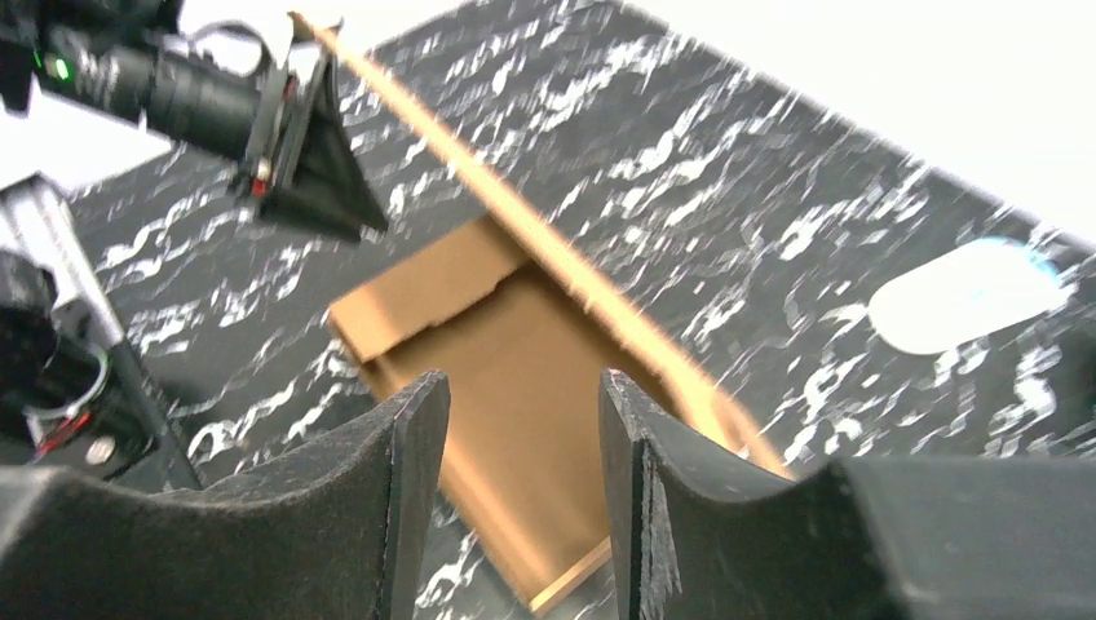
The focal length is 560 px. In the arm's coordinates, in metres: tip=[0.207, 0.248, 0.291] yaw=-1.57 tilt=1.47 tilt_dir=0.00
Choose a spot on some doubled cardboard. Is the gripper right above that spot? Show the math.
Doubled cardboard: pixel (530, 438)
Where the gripper would land: (566, 571)
Error right in the picture ≈ -0.024 m
Error up in the picture ≈ 0.096 m
Picture right, in the arm's axes = (cos(yaw), sin(yaw)) = (cos(-1.57), sin(-1.57)) = (0.001, -1.000)
Picture up, in the arm's axes = (-sin(yaw), cos(yaw)) = (1.000, 0.001)
Move = error right · picture right + error up · picture up = -0.024 · (0.001, -1.000) + 0.096 · (1.000, 0.001) = (0.096, 0.024) m
New position = tip + move = (0.207, 0.248) + (0.096, 0.024) = (0.303, 0.272) m
Length of the move = √(0.096² + 0.024²) = 0.099 m
Lined up (within 0.02 m)? 0.099 ≥ 0.02, so no
